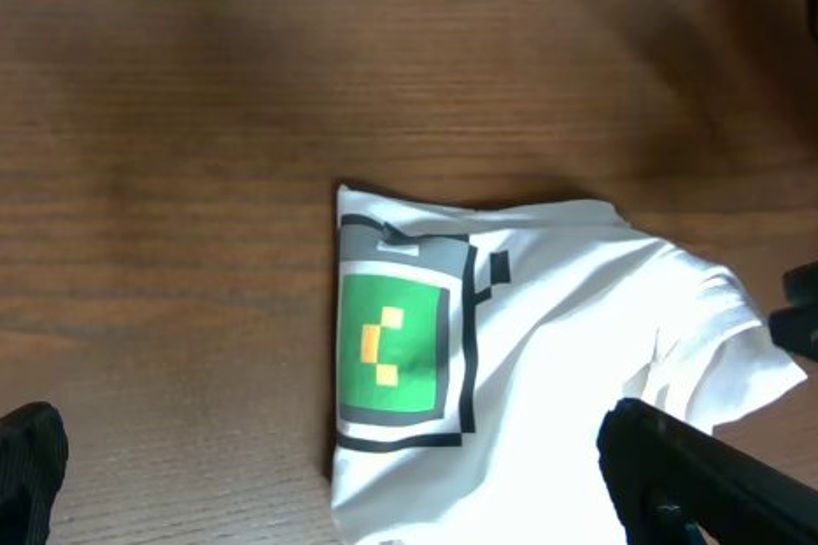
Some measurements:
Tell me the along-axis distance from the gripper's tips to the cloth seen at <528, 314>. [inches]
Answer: About 5.2 in, forward only.
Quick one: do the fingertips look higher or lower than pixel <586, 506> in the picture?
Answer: The fingertips are higher in the picture.
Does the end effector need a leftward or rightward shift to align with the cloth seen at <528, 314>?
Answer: Right, that's it.
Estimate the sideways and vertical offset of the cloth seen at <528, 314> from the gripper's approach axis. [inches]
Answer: It's 3.3 in right and 2.6 in down in the gripper's frame.
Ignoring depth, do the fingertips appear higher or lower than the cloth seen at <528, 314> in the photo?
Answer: The fingertips are lower in the photo.
